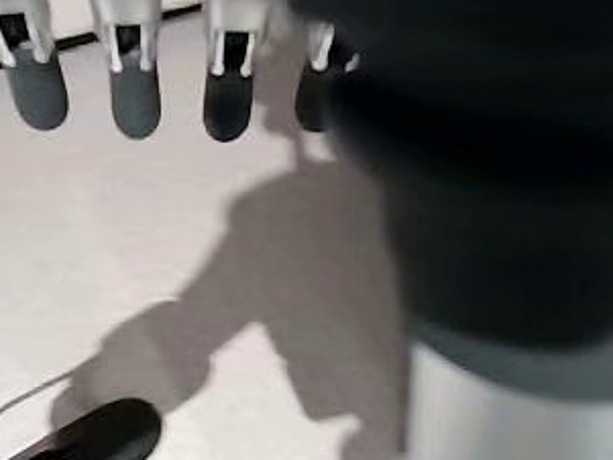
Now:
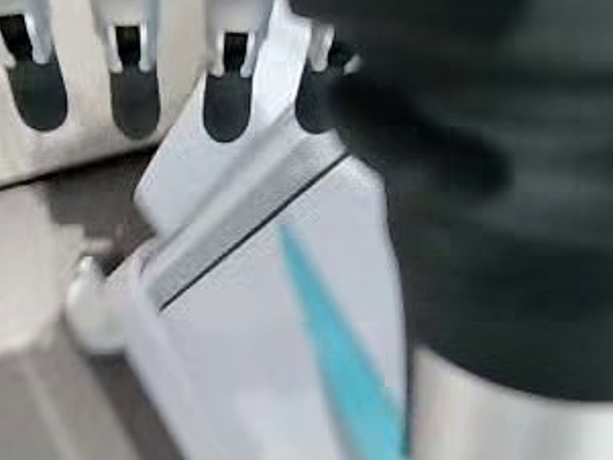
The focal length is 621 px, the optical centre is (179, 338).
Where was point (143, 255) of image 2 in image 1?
hidden
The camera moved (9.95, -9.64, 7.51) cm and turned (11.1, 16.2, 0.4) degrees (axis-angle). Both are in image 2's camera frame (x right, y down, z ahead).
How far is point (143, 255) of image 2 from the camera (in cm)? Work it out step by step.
Match in image 1: hidden, so can't triangulate
Estimated depth ≈ 51.4 cm
